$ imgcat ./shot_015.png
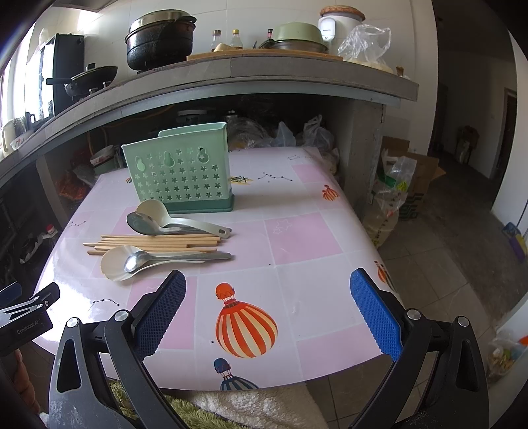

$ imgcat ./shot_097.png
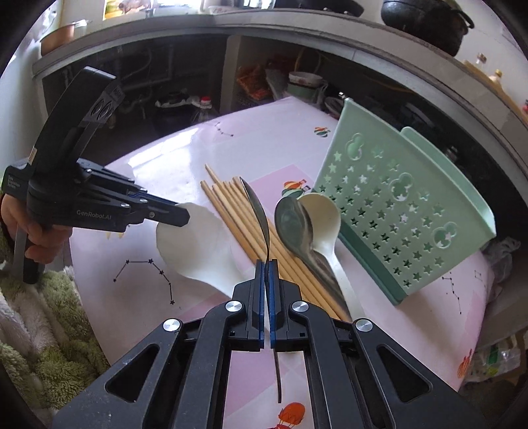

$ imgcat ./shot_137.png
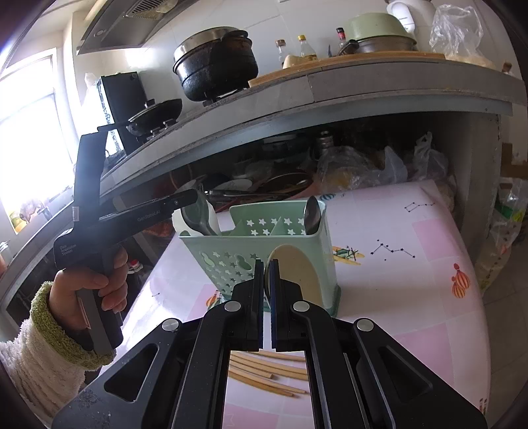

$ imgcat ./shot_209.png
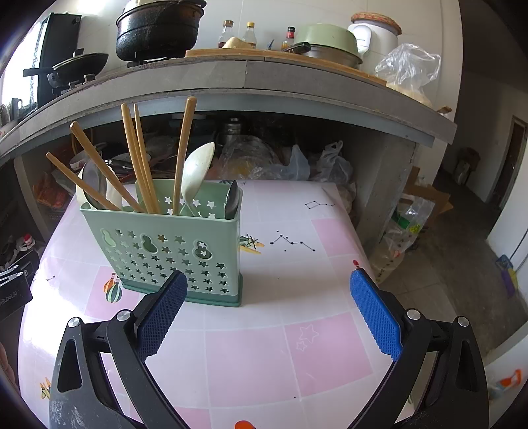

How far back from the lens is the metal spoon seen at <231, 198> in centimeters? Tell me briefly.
Somewhere near 16 cm.

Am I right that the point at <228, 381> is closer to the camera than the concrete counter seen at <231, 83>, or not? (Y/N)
Y.

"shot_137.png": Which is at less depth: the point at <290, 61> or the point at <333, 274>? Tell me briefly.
The point at <333, 274> is nearer.

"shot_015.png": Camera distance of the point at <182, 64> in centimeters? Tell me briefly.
Roughly 38 cm from the viewpoint.

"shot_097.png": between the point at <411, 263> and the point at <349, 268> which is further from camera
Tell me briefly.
The point at <349, 268> is the more distant one.

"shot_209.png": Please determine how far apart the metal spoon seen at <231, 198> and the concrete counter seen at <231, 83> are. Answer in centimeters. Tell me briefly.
Around 27 cm.

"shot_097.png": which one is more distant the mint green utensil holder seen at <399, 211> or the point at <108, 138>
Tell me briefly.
That would be the point at <108, 138>.

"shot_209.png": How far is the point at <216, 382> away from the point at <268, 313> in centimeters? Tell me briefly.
Approximately 11 cm.

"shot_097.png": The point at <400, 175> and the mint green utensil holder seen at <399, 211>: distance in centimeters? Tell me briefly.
Looks like 3 cm.

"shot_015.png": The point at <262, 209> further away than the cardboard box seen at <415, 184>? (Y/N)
N.

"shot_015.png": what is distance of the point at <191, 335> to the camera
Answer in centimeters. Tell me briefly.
The point at <191, 335> sits about 17 cm away.

